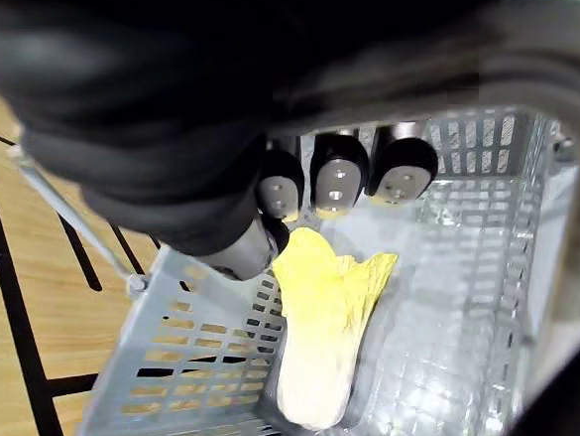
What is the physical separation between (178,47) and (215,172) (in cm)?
2.4

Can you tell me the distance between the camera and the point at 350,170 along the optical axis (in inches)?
3.60

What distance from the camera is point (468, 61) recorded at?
2.01 inches

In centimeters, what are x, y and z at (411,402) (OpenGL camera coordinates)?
(10.7, -16.2, -26.1)

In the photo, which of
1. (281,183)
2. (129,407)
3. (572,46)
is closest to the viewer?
(572,46)

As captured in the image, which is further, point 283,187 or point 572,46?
point 283,187

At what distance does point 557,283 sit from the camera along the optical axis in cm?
6.5

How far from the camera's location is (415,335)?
0.283m

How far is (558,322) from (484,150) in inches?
9.89

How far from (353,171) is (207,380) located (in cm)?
25.5

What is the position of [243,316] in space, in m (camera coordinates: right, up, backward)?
(-0.046, -0.097, -0.292)

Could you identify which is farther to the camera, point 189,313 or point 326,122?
point 189,313

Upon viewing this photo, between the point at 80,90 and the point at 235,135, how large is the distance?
2.7 cm

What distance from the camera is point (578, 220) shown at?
5.5 centimetres

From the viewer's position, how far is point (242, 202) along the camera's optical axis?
0.077 metres

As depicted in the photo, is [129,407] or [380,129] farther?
[129,407]

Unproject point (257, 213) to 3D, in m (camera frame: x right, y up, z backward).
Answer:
(-0.010, 0.001, -0.092)

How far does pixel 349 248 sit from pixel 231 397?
7.86 inches

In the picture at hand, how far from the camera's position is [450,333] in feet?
0.893

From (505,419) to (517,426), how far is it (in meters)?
0.143

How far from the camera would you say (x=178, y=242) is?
79 mm

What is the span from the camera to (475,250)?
0.950ft

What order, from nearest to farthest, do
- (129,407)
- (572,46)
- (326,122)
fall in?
(572,46)
(326,122)
(129,407)
